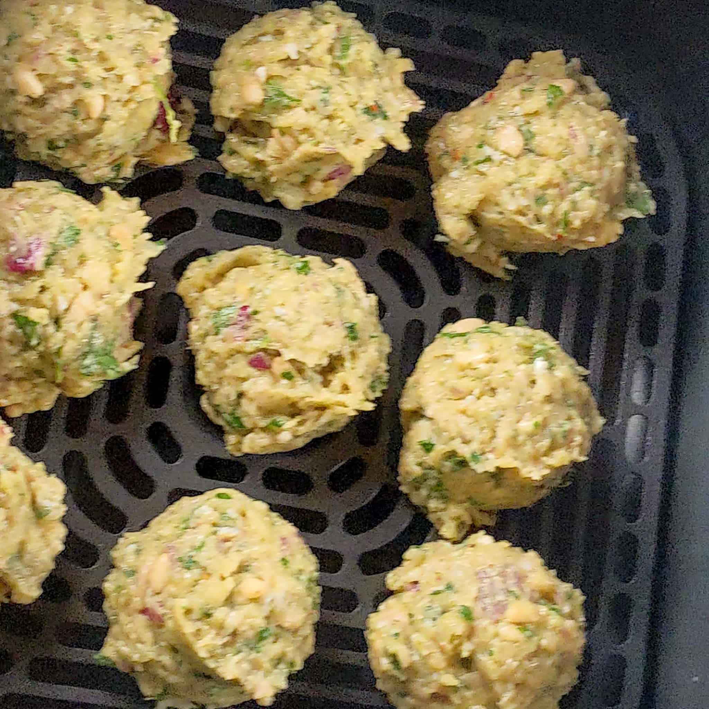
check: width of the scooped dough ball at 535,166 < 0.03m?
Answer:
No.
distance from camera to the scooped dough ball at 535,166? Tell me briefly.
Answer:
0.308m.
